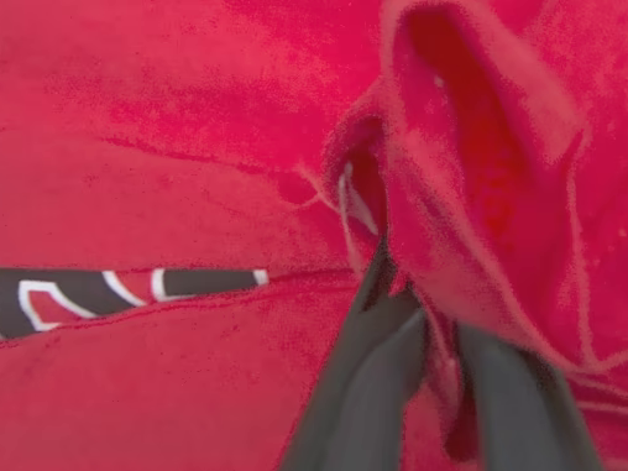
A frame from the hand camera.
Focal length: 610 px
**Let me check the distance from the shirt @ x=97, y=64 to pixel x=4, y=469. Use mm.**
approx. 107 millimetres

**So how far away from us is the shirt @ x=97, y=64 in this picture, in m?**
approx. 0.163 metres

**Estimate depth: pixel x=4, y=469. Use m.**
approx. 0.177 metres

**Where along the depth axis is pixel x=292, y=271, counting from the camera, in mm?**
approx. 145 millimetres

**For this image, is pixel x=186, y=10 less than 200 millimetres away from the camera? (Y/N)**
Y

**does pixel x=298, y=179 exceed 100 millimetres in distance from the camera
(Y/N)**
Y

